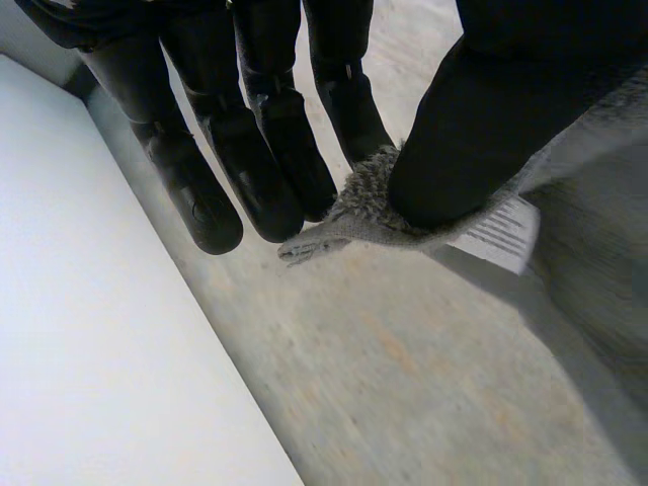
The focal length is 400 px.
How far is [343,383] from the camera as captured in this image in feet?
1.854

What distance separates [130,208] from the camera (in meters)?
0.872

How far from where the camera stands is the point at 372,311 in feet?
1.886

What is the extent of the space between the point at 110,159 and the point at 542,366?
103.6cm

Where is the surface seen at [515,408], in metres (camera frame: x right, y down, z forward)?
(0.221, 0.188, 0.456)

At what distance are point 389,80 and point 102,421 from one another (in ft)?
2.092

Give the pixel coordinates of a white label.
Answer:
(496, 232)

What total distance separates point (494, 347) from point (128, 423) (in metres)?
0.435

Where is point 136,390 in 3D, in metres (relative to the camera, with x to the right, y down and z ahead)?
(-0.233, 0.178, 0.487)

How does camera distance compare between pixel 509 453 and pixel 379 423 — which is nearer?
pixel 509 453

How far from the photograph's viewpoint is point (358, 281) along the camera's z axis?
599mm

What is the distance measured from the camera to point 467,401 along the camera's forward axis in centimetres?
48.2

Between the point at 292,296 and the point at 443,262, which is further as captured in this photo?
the point at 292,296

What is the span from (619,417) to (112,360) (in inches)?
23.03

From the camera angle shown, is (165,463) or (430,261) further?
(430,261)

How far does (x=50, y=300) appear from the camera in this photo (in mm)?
492

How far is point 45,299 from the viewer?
48.7 centimetres

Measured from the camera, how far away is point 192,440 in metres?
0.488
